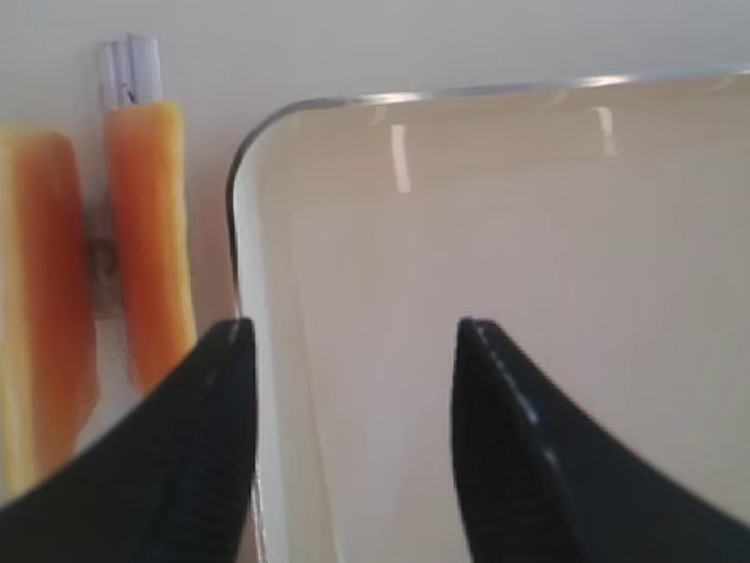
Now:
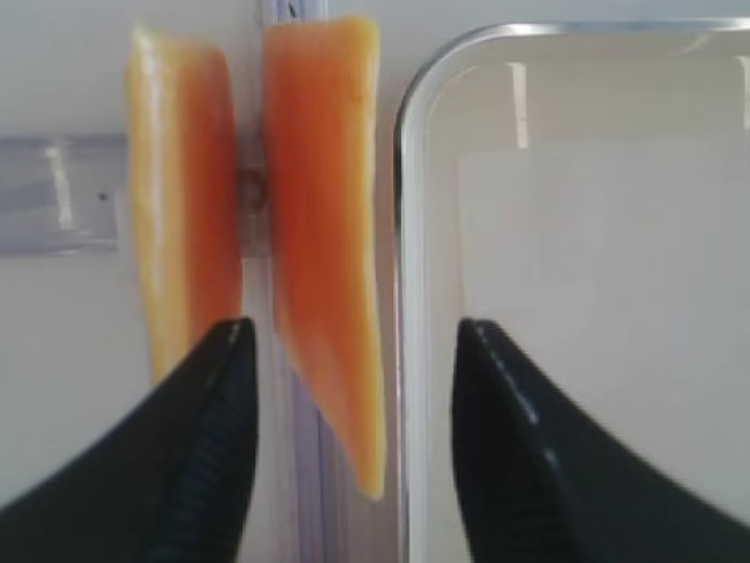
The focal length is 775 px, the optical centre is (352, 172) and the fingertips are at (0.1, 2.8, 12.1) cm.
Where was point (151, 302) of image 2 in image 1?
out of view
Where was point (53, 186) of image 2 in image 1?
out of view
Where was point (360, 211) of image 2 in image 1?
[176, 263]
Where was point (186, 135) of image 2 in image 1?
[24, 210]
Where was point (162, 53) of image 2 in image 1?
out of view
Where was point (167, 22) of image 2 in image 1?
[14, 114]
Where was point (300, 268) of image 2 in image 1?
[138, 322]
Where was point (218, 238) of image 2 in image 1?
[64, 304]
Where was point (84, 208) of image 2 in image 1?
out of view
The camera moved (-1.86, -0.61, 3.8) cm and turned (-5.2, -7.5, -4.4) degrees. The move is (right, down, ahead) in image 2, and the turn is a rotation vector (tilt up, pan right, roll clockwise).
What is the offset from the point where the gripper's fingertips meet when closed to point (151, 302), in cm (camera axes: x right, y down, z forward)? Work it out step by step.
In image 1: out of view, so can't triangulate
Depth ≈ 13.1 cm
Right of the camera = (x - centre x) * depth / focal length = (151 - 352) * 13.1 / 775 = -3.4 cm
Down from the camera = (y - centre y) * depth / focal length = (302 - 172) * 13.1 / 775 = 2.2 cm
From the fingertips = (right, down, depth) - fingertips = (-3.4, 2.2, 13.1) - (0.1, 2.8, 12.1) = (-3.5, -0.6, 1.0) cm
Between the fingers? maybe
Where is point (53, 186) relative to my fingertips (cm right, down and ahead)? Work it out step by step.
In image 1: out of view, so can't triangulate
Depth ≈ 22.5 cm
Right of the camera = (x - centre x) * depth / focal length = (53 - 352) * 22.5 / 775 = -8.7 cm
Down from the camera = (y - centre y) * depth / focal length = (186 - 172) * 22.5 / 775 = 0.4 cm
From the fingertips = (right, down, depth) - fingertips = (-8.7, 0.4, 22.5) - (0.1, 2.8, 12.1) = (-8.8, -2.4, 10.4) cm
Between the fingers? no
